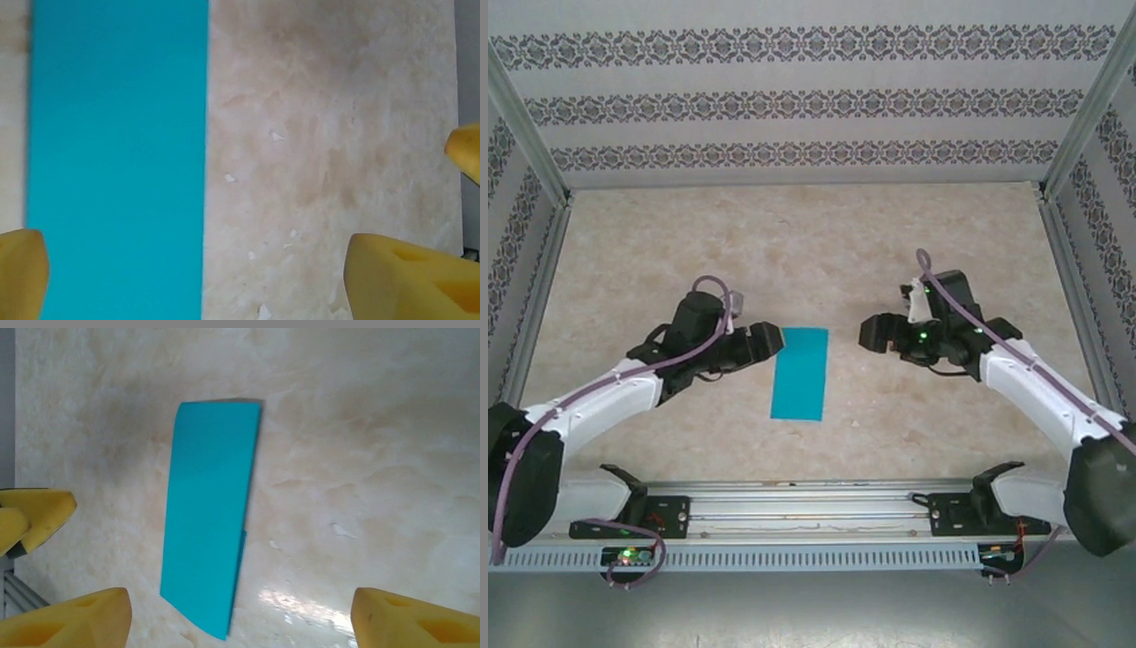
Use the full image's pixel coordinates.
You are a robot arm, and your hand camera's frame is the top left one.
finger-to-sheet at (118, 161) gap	113 mm.
